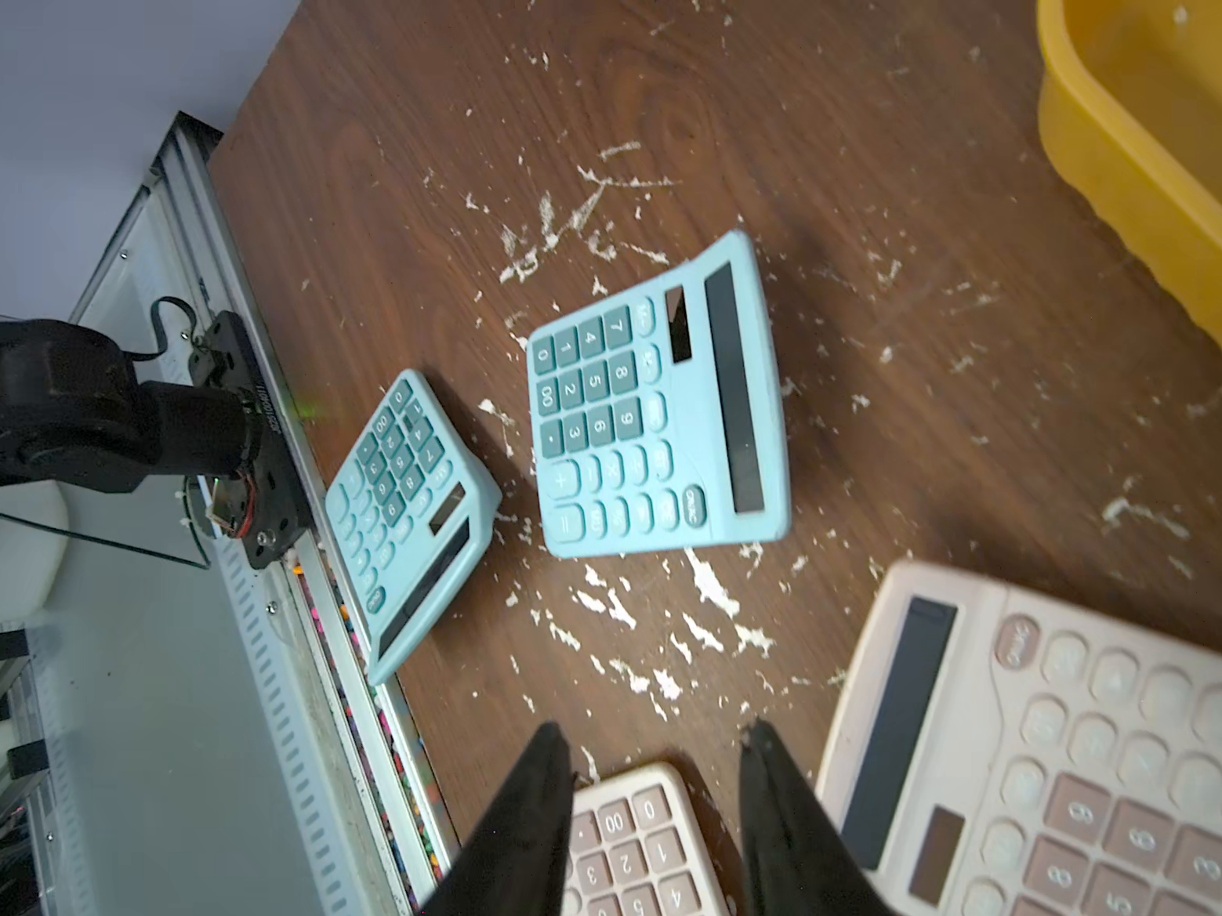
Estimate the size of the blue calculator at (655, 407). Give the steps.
True size ≈ 11.7 cm
Opposite edges: (642, 284), (671, 549)
Size in the image = √((671 - 642)² + (549 - 284)²) = 267 px
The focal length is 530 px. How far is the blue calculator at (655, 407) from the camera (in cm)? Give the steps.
Distance from the camera = focal length · true size / size in the image = 530 · 11.7 / 267 = 23.2 cm
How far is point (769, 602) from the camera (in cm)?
24.5
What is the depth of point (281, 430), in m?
0.409
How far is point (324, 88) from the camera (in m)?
0.419
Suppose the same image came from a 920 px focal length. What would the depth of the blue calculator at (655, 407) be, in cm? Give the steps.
Distance from the camera = focal length · true size / size in the image = 920 · 11.7 / 267 = 40.3 cm
